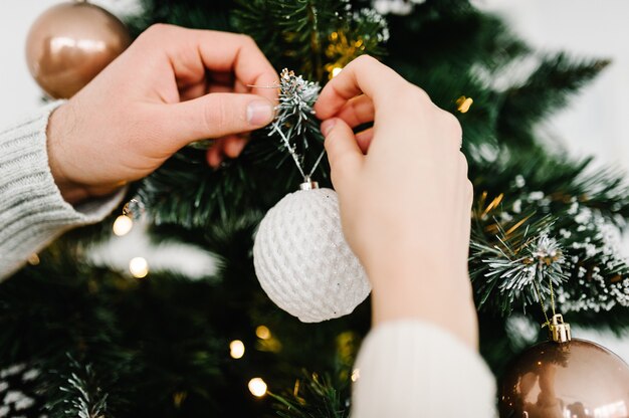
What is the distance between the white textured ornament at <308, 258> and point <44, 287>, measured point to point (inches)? approx. 11.1in
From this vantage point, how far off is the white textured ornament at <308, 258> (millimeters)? approx. 354mm
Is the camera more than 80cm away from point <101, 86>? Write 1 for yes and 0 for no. 0
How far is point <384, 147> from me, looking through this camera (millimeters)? approx. 331mm
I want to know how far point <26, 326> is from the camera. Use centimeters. approx. 50.0cm
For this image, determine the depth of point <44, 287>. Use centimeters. approx. 51.8cm
